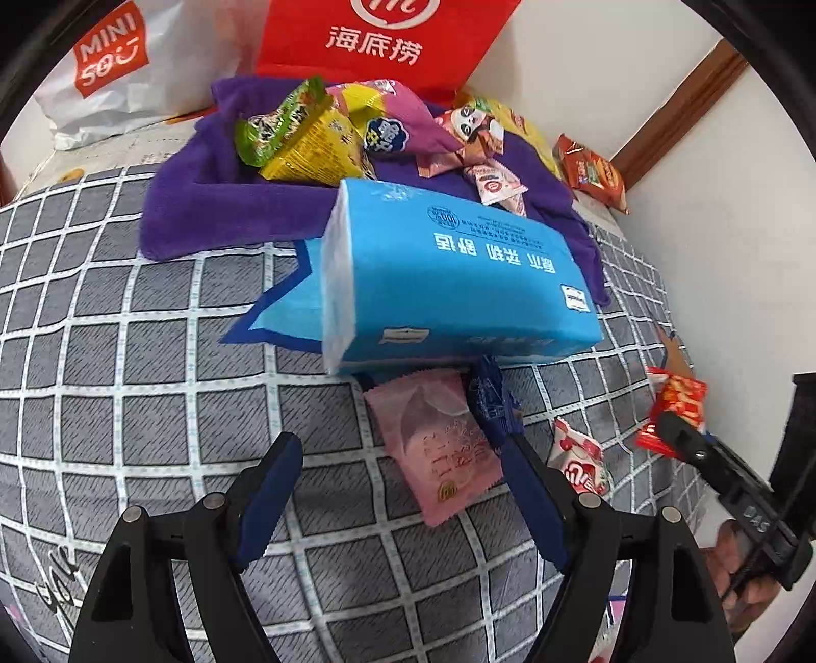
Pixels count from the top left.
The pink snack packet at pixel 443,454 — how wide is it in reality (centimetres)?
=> 4.2 centimetres
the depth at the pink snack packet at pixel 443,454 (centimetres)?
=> 13.6 centimetres
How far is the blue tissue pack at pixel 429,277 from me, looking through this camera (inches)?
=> 4.9 inches
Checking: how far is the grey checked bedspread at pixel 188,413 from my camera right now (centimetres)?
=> 11.9 centimetres
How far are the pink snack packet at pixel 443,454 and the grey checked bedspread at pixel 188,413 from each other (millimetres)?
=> 120 millimetres
